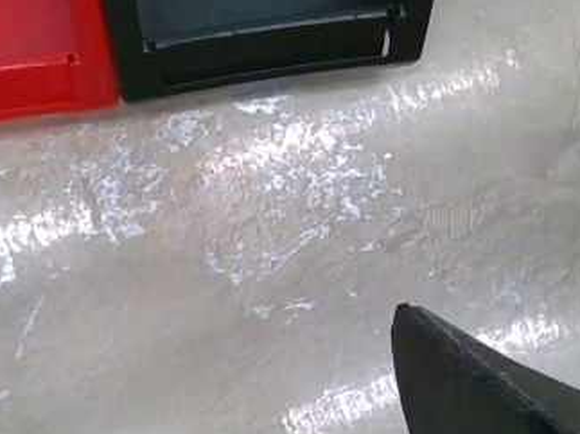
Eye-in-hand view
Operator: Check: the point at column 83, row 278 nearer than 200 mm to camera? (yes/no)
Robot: no
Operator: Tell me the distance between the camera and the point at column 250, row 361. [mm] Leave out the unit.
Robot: 303
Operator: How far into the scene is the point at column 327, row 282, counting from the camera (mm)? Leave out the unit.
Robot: 309
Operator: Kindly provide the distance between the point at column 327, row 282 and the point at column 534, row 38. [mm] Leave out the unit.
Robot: 145
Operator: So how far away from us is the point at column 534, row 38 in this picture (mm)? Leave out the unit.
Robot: 325
